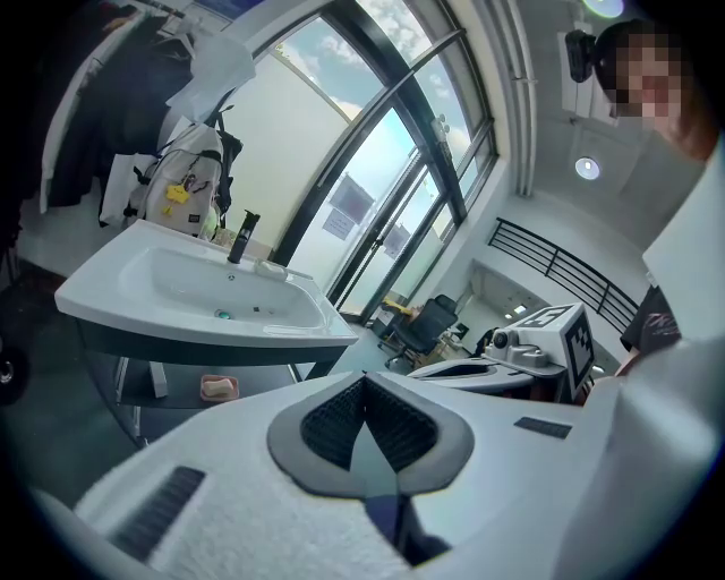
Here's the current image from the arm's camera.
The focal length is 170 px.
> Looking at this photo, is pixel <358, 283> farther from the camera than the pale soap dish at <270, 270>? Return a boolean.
true
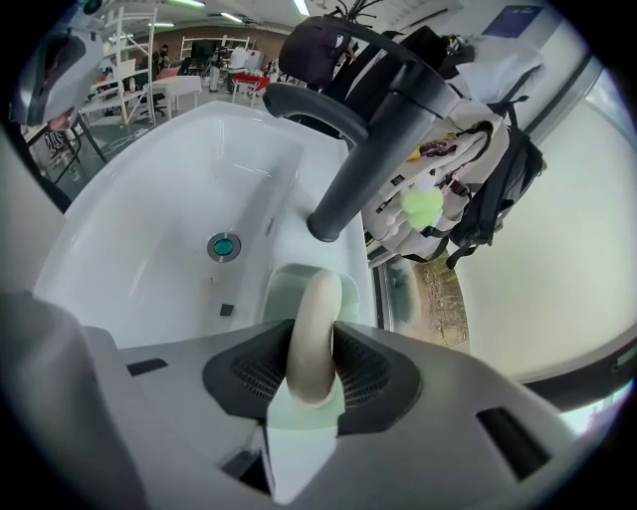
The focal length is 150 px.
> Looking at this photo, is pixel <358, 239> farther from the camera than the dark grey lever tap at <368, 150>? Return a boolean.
true
